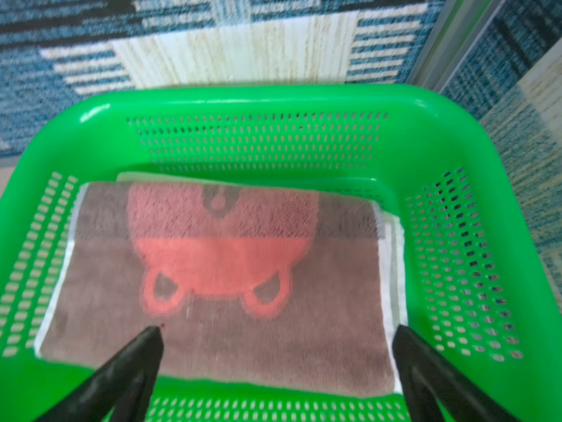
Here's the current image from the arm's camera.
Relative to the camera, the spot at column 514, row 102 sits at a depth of 215 millimeters.
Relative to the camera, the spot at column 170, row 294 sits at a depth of 184 millimeters.
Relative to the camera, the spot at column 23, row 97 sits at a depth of 270 millimeters.
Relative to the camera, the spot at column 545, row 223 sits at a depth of 202 millimeters.
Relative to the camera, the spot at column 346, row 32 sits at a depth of 254 millimeters.
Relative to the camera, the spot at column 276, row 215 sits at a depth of 194 millimeters.
